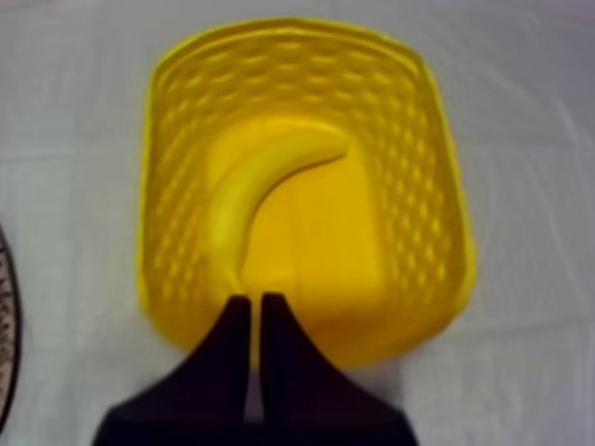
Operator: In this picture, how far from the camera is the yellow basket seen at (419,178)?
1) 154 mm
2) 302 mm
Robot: 2
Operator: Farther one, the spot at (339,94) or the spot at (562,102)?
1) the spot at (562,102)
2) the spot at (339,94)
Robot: 1
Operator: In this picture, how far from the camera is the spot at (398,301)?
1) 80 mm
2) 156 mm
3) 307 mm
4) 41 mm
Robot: 3
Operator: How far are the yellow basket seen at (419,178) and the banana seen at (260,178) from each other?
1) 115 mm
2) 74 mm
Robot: 1
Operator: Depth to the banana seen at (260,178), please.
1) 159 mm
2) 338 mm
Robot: 2
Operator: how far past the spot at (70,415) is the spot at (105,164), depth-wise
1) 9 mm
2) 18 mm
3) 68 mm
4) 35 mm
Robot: 3
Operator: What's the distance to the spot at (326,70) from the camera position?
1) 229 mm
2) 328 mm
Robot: 2
